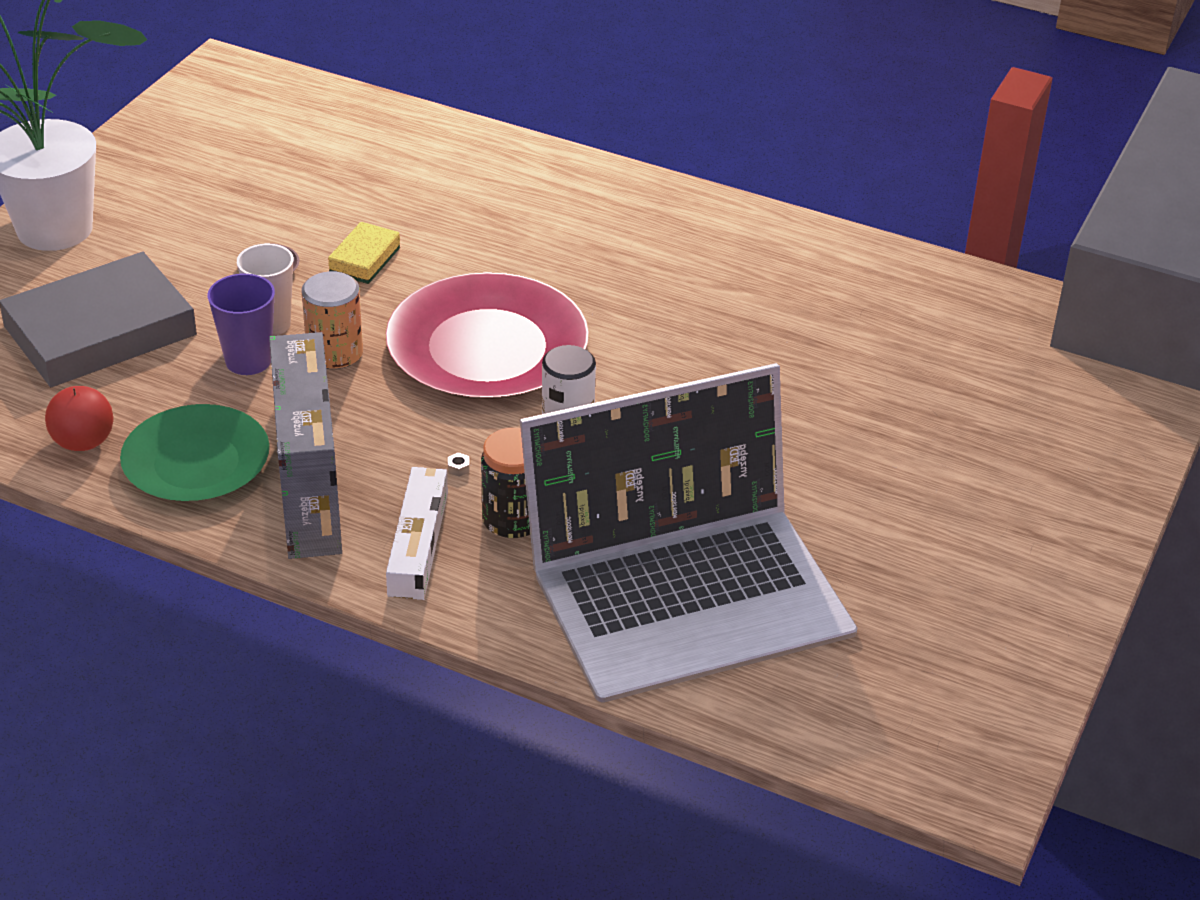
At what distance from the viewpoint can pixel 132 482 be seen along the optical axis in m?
2.552

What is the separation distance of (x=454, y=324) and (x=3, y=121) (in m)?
2.352

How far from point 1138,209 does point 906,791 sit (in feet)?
3.122

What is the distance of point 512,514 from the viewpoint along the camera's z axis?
249.1 cm

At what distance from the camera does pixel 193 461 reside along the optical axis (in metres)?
2.608

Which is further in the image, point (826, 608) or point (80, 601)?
point (80, 601)

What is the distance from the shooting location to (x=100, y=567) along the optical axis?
12.185 ft

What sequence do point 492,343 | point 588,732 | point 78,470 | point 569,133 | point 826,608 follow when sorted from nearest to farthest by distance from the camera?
point 826,608, point 78,470, point 492,343, point 588,732, point 569,133

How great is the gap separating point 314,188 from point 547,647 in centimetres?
97.8

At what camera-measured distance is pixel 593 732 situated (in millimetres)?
3453

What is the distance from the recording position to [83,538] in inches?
148.36

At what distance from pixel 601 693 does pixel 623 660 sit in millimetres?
56

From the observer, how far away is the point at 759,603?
243.4 centimetres

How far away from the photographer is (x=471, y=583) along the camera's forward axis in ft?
8.086

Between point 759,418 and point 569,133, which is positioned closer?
point 759,418

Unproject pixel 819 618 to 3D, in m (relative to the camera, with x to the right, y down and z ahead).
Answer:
(0.252, 0.193, 2.419)

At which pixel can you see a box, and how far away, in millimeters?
(305, 445), 2391 millimeters

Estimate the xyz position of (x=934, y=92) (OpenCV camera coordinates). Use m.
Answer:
(0.791, -0.845, 4.986)
